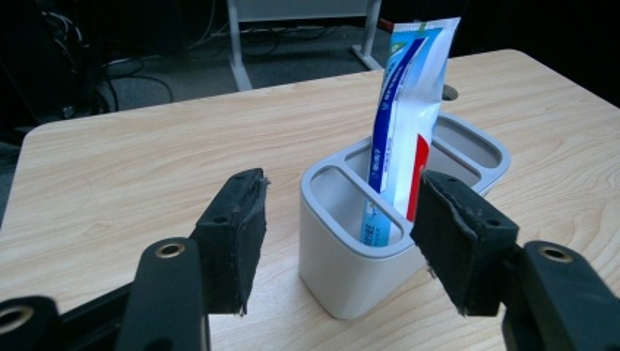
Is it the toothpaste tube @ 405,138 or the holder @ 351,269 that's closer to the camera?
the holder
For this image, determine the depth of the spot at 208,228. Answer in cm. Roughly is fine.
7 centimetres
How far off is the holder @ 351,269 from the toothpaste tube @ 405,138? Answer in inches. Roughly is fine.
4 inches
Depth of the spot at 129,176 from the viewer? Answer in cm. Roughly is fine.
33 centimetres
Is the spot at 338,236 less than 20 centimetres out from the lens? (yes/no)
yes
